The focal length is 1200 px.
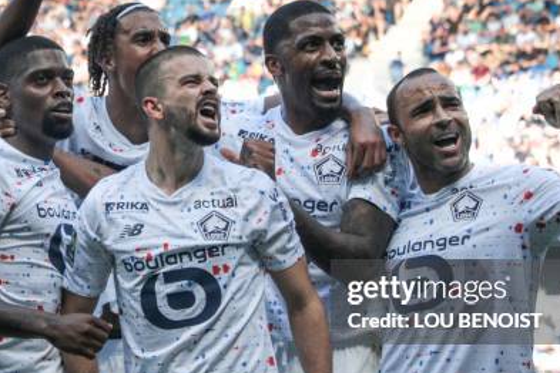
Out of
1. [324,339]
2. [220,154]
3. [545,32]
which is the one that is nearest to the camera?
[324,339]

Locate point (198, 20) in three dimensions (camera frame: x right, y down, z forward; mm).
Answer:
(-1407, -2875, 20801)

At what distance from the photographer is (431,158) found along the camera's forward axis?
179 inches

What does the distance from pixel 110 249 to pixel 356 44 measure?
1620 centimetres

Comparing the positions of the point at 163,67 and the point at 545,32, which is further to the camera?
the point at 545,32

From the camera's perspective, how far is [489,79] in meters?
18.2

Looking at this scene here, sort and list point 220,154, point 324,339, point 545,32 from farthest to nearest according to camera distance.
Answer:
point 545,32, point 220,154, point 324,339

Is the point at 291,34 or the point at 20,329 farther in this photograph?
the point at 291,34

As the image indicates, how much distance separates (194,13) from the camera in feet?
68.8

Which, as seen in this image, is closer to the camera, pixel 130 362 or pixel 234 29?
pixel 130 362

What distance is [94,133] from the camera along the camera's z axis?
207 inches

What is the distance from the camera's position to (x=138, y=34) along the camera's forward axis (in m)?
5.29

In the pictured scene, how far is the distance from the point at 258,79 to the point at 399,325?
48.9 ft

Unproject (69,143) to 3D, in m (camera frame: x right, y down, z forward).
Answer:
(-0.93, -0.19, 5.29)

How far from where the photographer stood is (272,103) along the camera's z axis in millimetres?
5296

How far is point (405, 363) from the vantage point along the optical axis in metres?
4.35

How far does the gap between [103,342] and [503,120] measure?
13.4 meters

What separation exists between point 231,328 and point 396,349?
72 centimetres

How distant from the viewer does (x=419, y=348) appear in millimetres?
4340

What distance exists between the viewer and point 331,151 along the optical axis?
4.85 metres

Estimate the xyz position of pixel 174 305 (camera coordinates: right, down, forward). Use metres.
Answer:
(-0.35, 0.40, 4.03)

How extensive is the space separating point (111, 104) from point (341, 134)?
3.55 ft

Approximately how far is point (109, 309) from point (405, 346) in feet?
4.39
